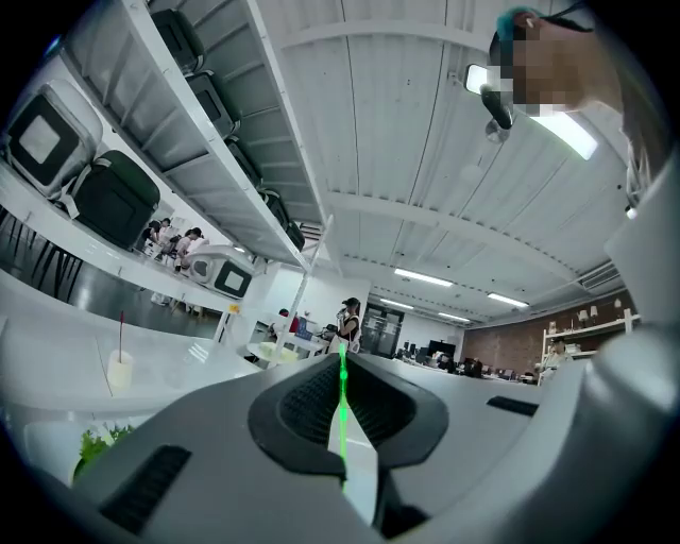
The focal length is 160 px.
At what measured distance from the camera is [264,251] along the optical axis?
1.204m

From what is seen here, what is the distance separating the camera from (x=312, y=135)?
5.069ft

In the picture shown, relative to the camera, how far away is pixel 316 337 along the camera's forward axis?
2.413 metres

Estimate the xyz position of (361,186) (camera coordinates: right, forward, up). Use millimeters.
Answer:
(304, 2136, 1241)

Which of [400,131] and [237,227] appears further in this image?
[400,131]

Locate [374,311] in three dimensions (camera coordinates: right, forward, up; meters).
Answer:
(1.258, 5.792, -1.469)

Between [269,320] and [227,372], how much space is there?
0.415m

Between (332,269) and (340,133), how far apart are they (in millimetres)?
4176

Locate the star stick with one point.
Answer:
(343, 400)

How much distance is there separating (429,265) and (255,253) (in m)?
3.422

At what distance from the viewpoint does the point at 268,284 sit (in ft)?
4.778

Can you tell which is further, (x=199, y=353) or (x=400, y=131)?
(x=400, y=131)

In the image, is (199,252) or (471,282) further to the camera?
(471,282)

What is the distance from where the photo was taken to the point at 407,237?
2.798m

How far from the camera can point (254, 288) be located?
4.367ft

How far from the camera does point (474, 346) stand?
4.655 m

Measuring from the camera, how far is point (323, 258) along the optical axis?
14.596ft

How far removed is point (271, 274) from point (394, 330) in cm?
528.4
